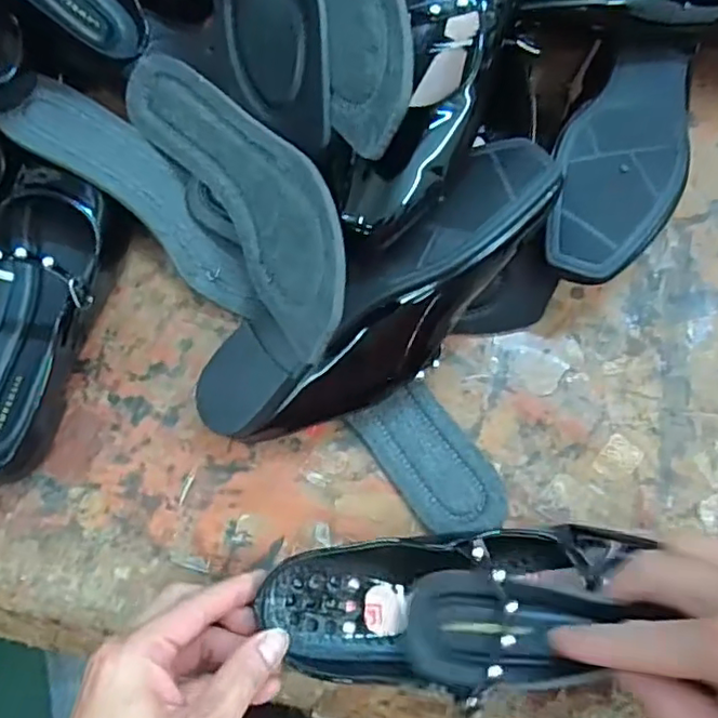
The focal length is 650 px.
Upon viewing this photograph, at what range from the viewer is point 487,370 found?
0.411 metres

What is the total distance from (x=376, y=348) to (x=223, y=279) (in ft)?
0.395

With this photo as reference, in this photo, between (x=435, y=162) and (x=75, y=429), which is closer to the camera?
(x=435, y=162)

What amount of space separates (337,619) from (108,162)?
314mm

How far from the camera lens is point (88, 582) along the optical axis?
37.9 centimetres

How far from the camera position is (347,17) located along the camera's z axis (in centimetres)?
34.1

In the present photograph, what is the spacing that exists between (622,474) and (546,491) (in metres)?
0.046

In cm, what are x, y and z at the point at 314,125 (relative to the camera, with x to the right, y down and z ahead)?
(-2.5, -13.0, 36.0)

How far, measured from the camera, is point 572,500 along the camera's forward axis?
38.8 cm

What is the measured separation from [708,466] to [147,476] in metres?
0.339

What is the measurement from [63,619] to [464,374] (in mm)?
282

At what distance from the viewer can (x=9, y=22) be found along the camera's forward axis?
0.380m

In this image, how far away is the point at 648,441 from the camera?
1.289 feet

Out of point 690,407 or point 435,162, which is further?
point 690,407

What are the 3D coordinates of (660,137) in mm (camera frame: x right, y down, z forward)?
(183, -134, 393)

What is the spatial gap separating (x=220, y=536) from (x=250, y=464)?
46 mm

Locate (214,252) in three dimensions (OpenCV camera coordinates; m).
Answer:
(-0.094, -0.069, 0.419)

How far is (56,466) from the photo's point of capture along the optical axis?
1.311 feet

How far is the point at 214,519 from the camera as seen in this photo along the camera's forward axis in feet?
1.277

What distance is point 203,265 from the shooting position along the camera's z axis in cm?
41.5
